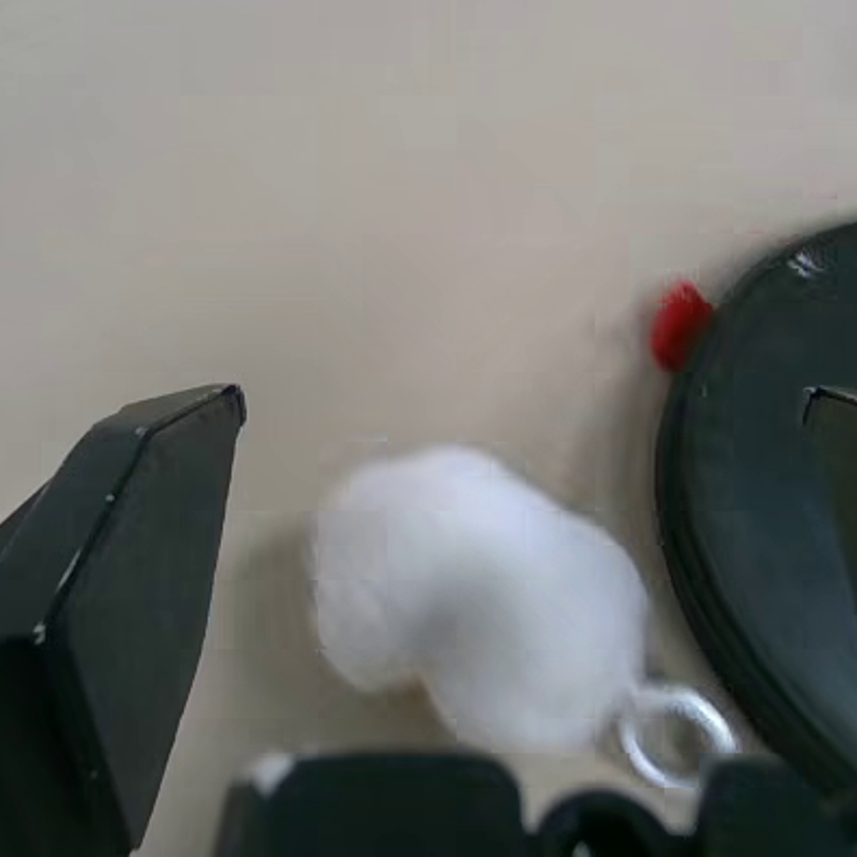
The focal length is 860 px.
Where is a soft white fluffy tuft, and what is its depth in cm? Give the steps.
Location: (464, 585)
Edges: (430, 694), (534, 487)
Span in the image = sqrt((534 - 430)^2 + (694 - 487)^2) = 232 px
Real span: about 4.7 cm
Distance = focal length * real span / span in the image = 860 * 4.7 / 232 = 17.4 cm
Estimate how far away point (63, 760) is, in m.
0.062
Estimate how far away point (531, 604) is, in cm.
16.7
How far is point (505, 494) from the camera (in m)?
0.180
